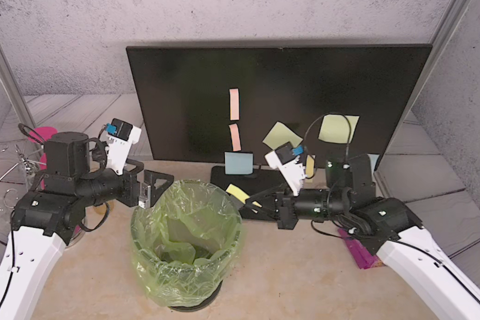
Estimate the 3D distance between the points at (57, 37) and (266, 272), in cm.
84.9
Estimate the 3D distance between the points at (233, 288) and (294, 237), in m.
0.25
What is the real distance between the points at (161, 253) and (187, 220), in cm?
14.7
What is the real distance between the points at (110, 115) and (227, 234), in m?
0.59
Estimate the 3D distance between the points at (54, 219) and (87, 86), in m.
0.69
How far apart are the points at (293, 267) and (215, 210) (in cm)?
32.5
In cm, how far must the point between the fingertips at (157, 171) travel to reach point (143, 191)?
9.7
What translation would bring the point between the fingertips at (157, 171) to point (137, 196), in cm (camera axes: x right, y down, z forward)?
-2.7, 4.7, -8.1
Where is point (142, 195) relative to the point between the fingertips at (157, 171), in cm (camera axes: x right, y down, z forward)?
-1.9, 4.4, -8.4
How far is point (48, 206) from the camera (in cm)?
49.1
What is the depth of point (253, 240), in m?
1.02
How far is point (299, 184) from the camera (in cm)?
63.3
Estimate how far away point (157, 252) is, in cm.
90.6
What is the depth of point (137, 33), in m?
0.94
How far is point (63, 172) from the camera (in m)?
0.52
